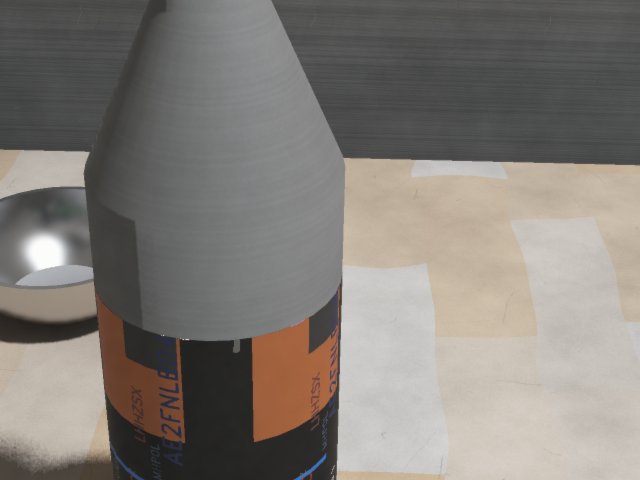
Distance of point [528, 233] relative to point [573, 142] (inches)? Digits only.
10.8
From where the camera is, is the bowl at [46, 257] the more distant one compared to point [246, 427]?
Yes
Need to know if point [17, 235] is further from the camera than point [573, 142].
No
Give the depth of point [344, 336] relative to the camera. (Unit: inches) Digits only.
23.5
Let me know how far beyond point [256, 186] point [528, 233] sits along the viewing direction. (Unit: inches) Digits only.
14.5
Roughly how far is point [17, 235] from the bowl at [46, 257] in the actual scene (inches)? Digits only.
0.8
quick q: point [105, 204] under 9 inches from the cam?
No
